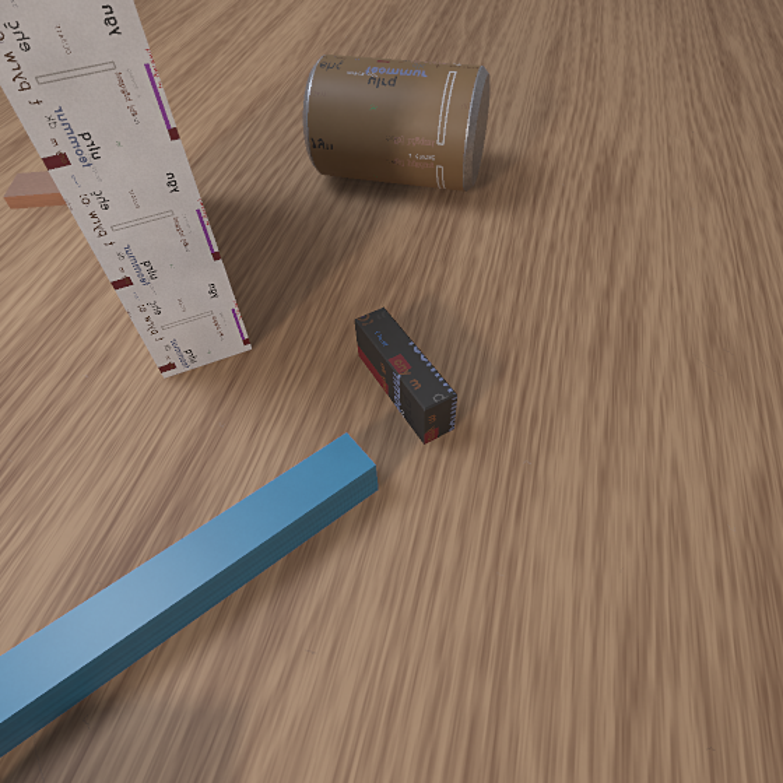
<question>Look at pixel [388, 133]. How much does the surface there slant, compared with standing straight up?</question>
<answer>18°</answer>
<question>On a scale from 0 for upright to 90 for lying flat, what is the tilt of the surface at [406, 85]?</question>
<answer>62°</answer>
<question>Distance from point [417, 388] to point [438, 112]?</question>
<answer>186 mm</answer>
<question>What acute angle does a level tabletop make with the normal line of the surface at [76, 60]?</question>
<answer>0°</answer>
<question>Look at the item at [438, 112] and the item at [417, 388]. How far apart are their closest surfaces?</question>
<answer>125 mm</answer>
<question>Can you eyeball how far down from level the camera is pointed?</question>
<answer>52°</answer>
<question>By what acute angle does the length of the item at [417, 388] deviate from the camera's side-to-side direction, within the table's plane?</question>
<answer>60°</answer>
